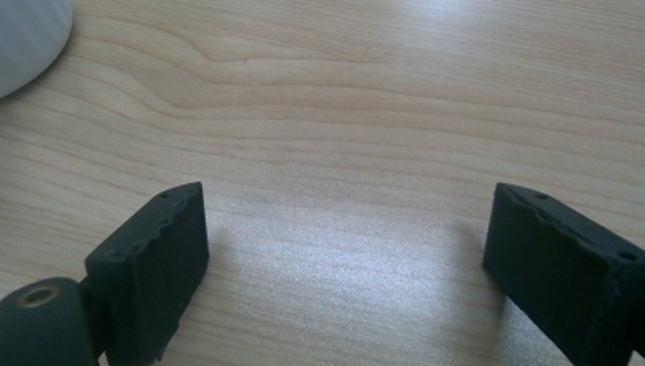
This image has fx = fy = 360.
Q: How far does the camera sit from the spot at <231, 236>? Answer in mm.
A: 108 mm
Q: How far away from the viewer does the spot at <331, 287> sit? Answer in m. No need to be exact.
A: 0.10 m
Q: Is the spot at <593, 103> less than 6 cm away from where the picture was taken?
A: no
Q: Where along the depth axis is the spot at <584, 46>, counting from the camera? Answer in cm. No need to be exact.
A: 15 cm
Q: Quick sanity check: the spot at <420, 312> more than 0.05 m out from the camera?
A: yes
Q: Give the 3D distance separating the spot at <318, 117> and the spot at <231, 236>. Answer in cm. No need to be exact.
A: 5 cm
